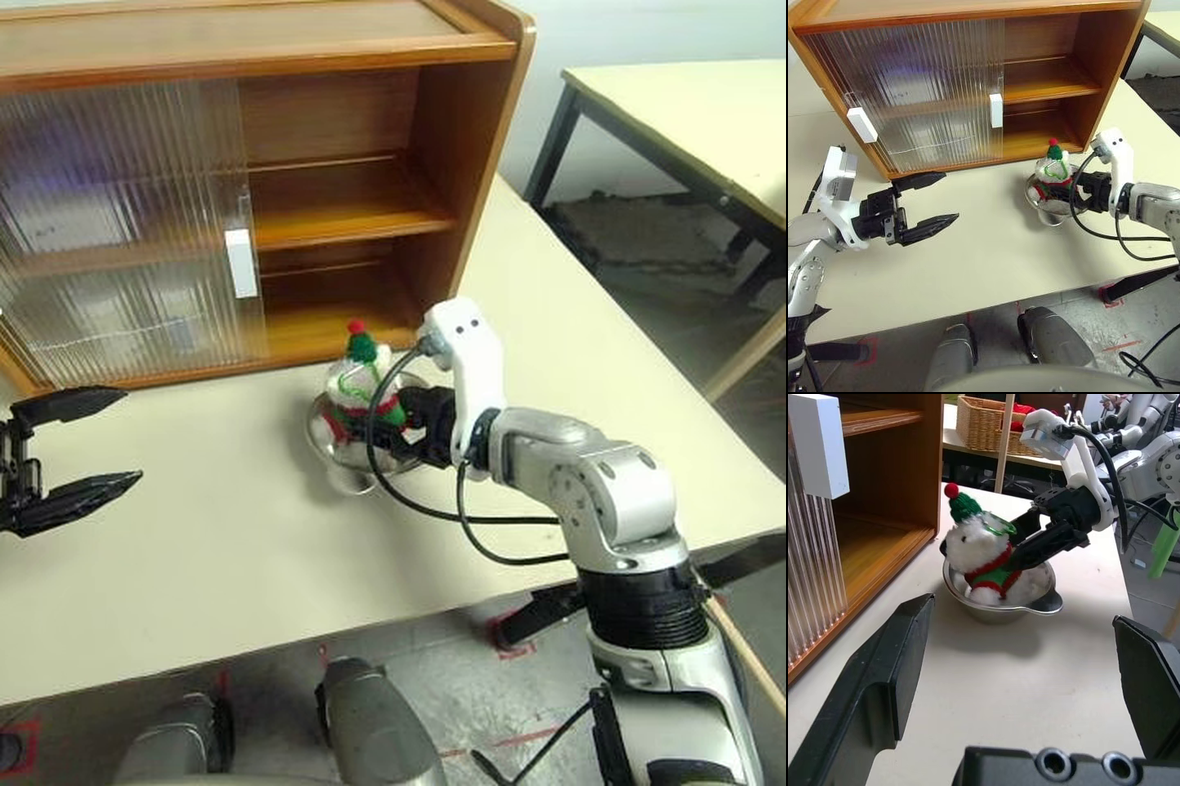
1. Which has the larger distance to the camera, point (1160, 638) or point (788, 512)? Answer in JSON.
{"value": "point (788, 512)"}
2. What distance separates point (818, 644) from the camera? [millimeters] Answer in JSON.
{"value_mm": 250}
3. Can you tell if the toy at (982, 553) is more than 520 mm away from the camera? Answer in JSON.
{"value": false}
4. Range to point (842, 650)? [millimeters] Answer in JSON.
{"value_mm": 279}
